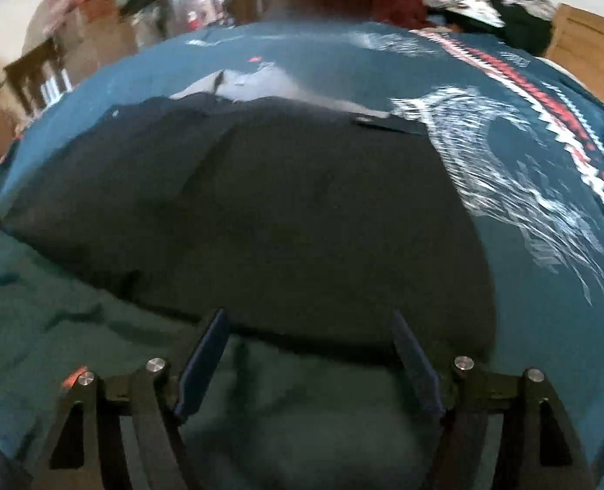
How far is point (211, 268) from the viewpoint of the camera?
0.159 m

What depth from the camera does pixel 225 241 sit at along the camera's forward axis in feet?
0.558

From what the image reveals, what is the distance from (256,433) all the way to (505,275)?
0.206 metres

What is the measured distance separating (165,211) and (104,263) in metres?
0.063

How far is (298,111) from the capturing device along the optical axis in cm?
28.2

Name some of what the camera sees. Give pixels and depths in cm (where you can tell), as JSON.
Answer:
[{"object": "dark green cloth", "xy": [52, 321]}, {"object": "dark navy garment", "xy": [269, 211], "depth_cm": 18.5}, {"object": "teal blanket", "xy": [531, 342]}]

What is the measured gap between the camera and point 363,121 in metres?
0.282

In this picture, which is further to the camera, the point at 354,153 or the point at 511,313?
the point at 354,153

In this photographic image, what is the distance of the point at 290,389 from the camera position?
0.425 ft

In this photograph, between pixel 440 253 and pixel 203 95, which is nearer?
pixel 440 253

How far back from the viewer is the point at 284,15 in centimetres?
94.7

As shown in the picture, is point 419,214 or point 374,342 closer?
point 374,342

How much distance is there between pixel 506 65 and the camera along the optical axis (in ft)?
1.560

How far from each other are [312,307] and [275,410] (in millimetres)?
63

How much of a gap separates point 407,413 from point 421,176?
0.628 feet

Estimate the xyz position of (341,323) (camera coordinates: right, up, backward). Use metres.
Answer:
(0.021, -0.043, -0.141)

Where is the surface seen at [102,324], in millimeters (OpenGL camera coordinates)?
(-147, -58, -148)

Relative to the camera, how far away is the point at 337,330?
0.139 metres
